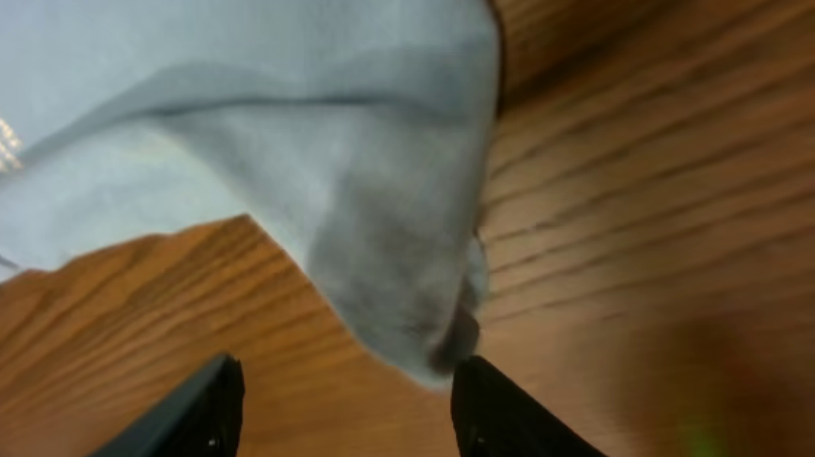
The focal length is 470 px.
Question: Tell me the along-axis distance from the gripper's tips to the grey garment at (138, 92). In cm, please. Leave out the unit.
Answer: 8.1

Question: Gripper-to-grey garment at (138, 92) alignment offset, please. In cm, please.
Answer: left: 6.7 / up: 4.2

